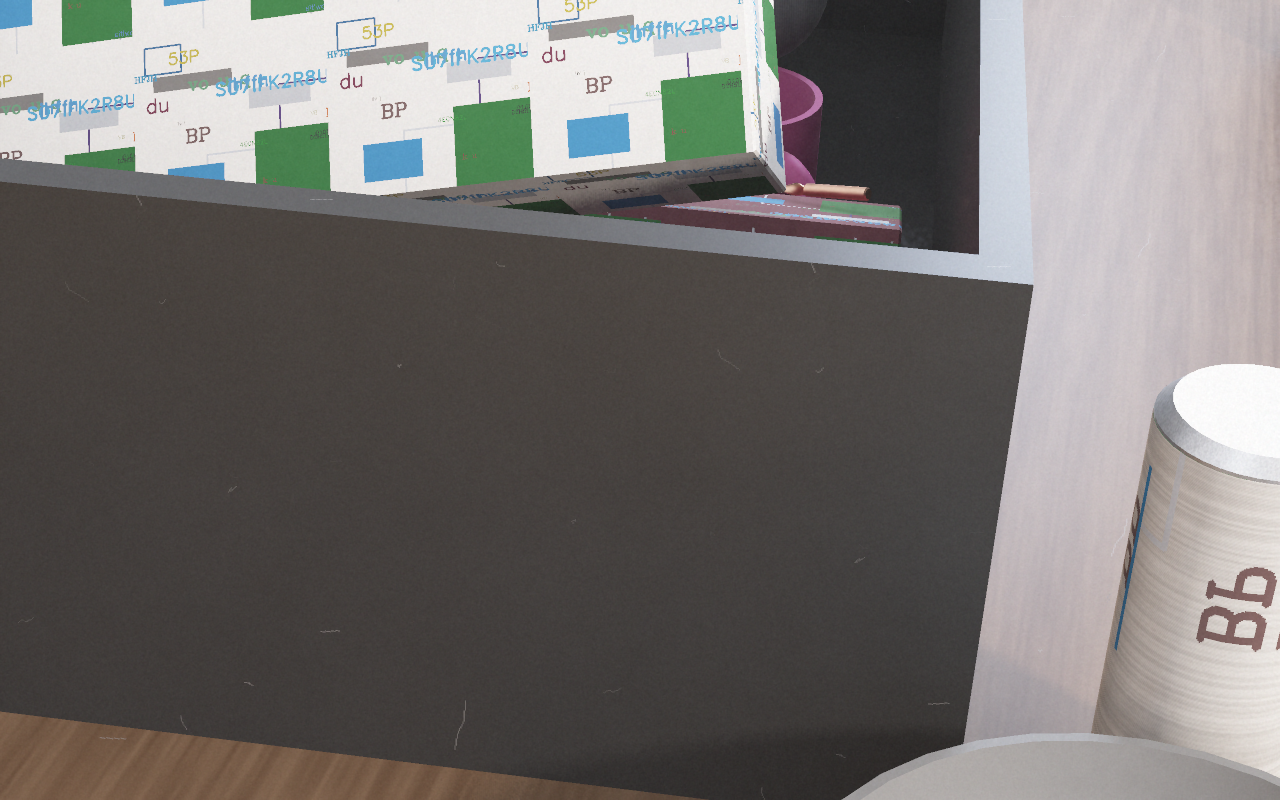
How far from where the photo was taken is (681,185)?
665 millimetres

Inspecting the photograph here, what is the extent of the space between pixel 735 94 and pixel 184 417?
0.620 feet

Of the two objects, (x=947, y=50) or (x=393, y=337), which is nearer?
(x=393, y=337)

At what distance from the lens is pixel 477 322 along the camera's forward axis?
533 mm

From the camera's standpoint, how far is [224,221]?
52.8cm

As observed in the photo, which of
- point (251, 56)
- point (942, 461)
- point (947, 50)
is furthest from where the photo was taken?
point (947, 50)

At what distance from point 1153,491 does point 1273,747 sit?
0.08 metres

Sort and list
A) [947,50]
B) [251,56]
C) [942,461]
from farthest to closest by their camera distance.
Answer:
[947,50] > [251,56] > [942,461]

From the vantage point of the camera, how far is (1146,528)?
0.54 m

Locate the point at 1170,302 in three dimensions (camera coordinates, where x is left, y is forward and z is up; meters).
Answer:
(-0.213, 0.866, 0.039)

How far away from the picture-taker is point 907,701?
57.4cm

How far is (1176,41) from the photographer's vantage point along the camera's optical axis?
1114mm

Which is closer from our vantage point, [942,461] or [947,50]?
[942,461]

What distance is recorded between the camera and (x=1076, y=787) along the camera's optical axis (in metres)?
0.54

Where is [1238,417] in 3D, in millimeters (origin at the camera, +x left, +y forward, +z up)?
(-147, 529, -4)

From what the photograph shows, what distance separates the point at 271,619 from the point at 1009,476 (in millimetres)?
282

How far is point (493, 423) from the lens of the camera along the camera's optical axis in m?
0.55

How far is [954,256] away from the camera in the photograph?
1.699 feet

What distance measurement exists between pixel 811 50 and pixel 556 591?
56.1cm

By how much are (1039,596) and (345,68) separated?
0.902ft

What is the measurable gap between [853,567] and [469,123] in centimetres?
19.2

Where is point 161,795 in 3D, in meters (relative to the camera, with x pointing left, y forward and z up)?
(0.132, 0.593, -0.109)
